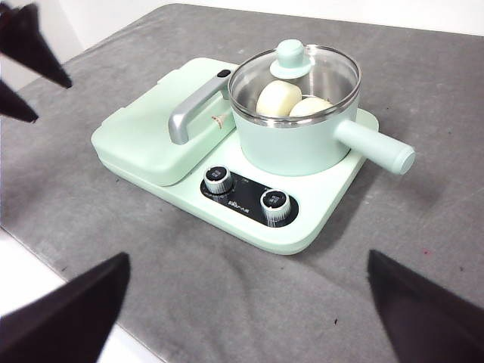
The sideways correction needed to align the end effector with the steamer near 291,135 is 0.047 meters to the right.
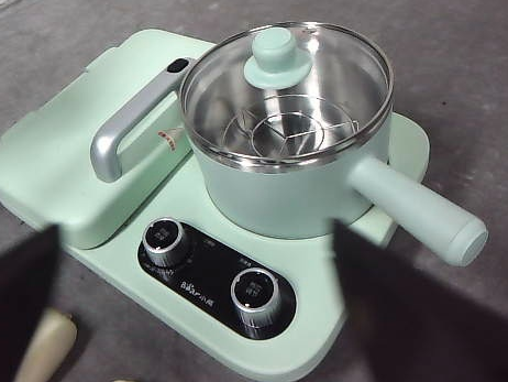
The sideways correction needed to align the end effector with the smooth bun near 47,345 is 0.113 meters to the left.
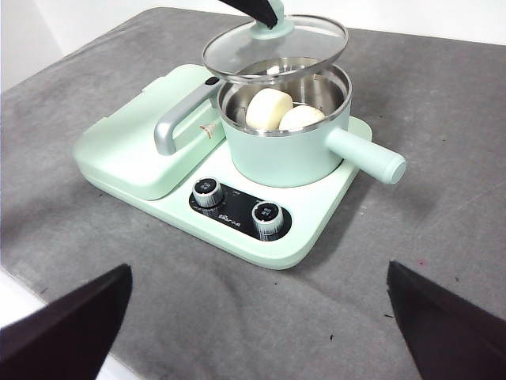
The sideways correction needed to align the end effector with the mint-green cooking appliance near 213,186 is 0.054 meters to the left.
